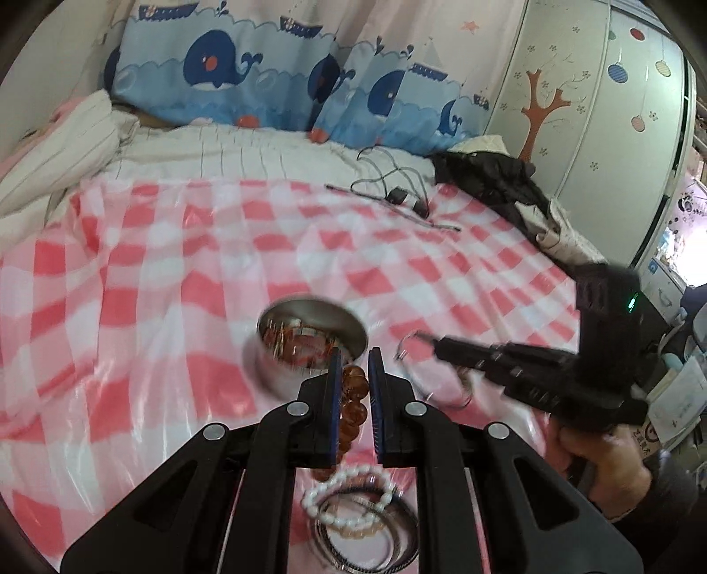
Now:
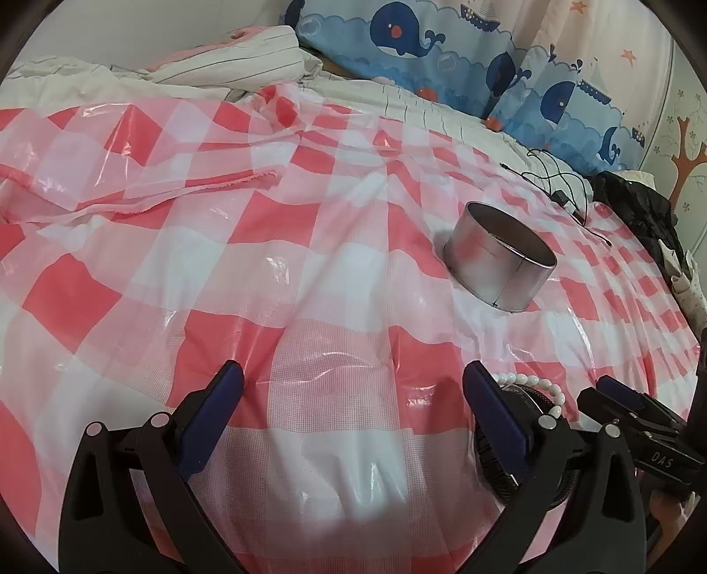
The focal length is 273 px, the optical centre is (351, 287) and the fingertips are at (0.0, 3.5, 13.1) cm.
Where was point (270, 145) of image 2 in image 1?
[78, 312]
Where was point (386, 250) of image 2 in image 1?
[193, 418]
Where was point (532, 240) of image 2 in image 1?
[339, 317]
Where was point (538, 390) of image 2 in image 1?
[357, 483]
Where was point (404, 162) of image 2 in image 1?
[210, 247]
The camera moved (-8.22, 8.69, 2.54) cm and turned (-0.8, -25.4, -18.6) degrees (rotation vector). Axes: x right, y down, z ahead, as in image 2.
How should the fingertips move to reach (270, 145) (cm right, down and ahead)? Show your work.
Match in image 1: (78, 312)
Lens distortion: large, but it has little effect on this depth
With the camera's turn undone = (78, 312) rotated by (0.8, 25.4, 18.6) degrees = (257, 253)
Shift in y = 253 - 145 = 108 px
Pixels from centre = 253 - 287 = -34 px
Depth = (focal length × move down - pixels from centre × move ahead) / shift = (273 × 8.69 - (-34) × 2.54) / 108 = (2372.37 - (-86.36)) / 108 = 2458.73 / 108 = 22.8 cm
Right of the camera ≈ -7.8 cm
Down from the camera ≈ -13.7 cm
From the fingertips = (right, down, depth) - fingertips = (-7.8, -13.7, 22.8) - (0.0, 3.5, 13.1) = (-7.8, -17.2, 9.7) cm
If I closed now, would that point be between the fingertips? no
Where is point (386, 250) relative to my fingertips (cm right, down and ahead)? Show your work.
Match in image 1: (193, 418)
Lens distortion: too large to triangulate
Depth by eye ≈ 17.2 cm
Right of the camera = (x - centre x) × depth / focal length = (386 - 351) × 17.2 / 273 = 2.2 cm
Down from the camera = (y - centre y) × depth / focal length = (250 - 287) × 17.2 / 273 = -2.3 cm
From the fingertips = (right, down, depth) - fingertips = (2.2, -2.3, 17.2) - (0.0, 3.5, 13.1) = (2.2, -5.8, 4.1) cm
If I closed now, would that point be between the fingertips? no
